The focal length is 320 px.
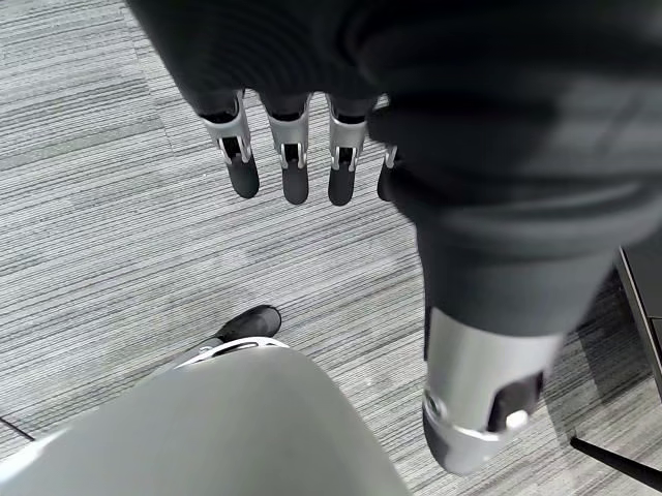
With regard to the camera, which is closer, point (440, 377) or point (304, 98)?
point (440, 377)

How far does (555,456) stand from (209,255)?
2.729 ft

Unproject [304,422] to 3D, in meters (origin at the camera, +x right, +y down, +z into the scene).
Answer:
(-0.018, 0.087, 0.183)

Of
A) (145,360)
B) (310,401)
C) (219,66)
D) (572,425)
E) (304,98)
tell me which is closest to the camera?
(219,66)

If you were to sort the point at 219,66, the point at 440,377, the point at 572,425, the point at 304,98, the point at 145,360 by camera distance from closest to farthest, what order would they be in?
1. the point at 219,66
2. the point at 440,377
3. the point at 304,98
4. the point at 145,360
5. the point at 572,425

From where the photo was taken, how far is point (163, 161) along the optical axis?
58.5cm

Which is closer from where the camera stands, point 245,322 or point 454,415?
point 454,415

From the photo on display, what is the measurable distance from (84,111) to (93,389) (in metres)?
0.48

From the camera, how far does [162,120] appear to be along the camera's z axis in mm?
588

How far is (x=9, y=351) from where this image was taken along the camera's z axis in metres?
0.52

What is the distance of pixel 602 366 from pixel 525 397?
88.0cm

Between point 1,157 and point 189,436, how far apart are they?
0.67 m

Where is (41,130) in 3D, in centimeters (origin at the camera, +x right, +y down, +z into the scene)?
(-50.8, -23.7, 55.4)

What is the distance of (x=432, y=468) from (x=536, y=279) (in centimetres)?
70.4

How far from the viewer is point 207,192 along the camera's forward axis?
59.7 cm

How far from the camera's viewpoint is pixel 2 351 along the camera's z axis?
519mm

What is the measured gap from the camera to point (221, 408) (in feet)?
0.60

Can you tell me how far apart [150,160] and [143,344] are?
1.067ft

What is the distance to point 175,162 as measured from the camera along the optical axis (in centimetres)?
58.9

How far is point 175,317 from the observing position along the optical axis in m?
0.57

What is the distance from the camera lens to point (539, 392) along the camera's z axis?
0.09 metres

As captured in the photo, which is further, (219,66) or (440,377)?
(440,377)

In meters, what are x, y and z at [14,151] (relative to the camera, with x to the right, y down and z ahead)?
(-0.546, -0.198, 0.543)
